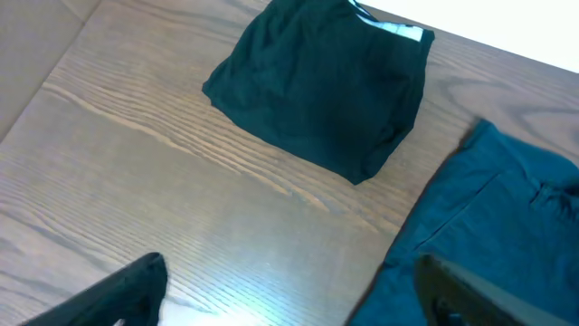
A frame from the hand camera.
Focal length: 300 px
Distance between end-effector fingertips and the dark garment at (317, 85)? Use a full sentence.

From the end effector fingertips to the dark garment at (317, 85) it is 36.8 cm.

